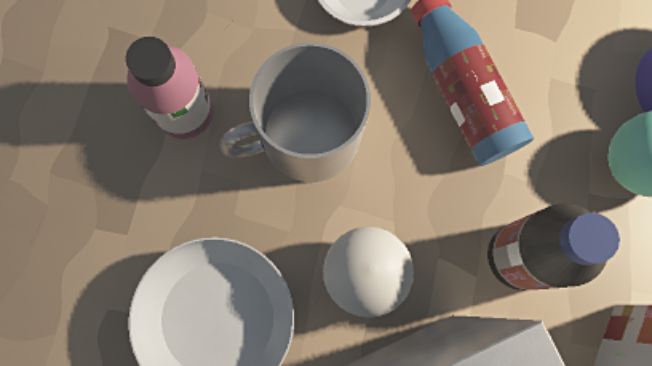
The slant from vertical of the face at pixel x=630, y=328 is 0°.
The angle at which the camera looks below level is 77°.
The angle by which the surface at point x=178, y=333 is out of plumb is 90°.
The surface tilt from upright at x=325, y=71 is 1°.
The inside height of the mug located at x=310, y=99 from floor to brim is 7.8 centimeters.
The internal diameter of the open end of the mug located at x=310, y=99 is 7.9 centimeters.
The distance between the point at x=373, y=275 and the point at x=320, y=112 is 15.7 centimeters.
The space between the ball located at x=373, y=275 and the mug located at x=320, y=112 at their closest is 4.9 centimeters.
